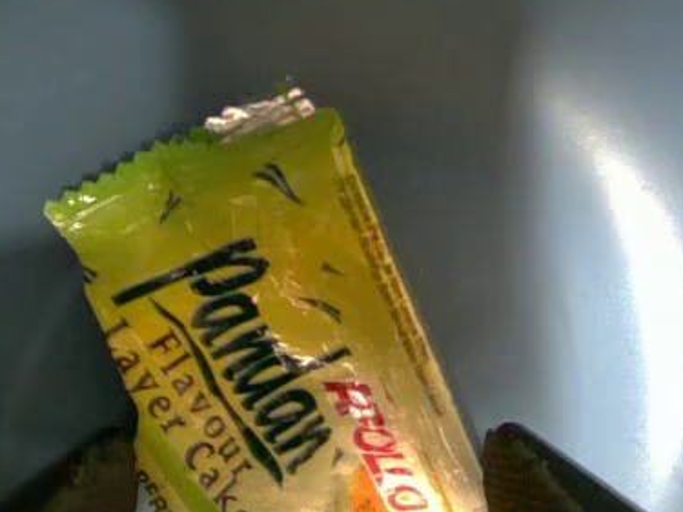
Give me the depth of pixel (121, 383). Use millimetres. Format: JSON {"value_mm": 97}
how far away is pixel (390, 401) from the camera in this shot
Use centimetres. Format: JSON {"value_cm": 8.8}
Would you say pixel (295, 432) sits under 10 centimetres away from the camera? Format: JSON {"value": true}
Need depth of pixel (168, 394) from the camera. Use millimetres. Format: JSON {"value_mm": 82}
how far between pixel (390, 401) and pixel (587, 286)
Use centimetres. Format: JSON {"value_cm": 5.8}
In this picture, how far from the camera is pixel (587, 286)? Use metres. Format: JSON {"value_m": 0.125}
